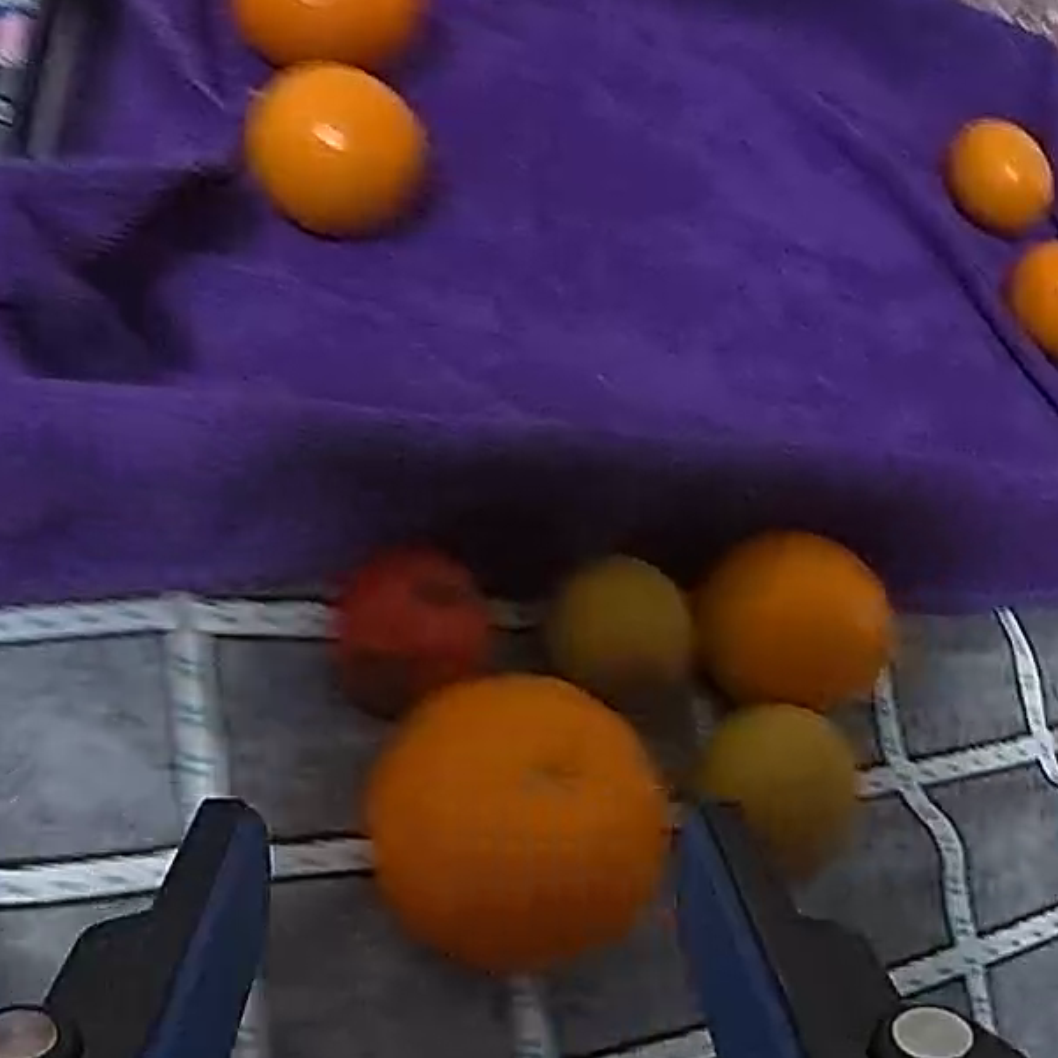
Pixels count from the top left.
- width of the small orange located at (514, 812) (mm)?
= 39
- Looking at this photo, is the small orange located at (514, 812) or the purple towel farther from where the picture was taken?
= purple towel
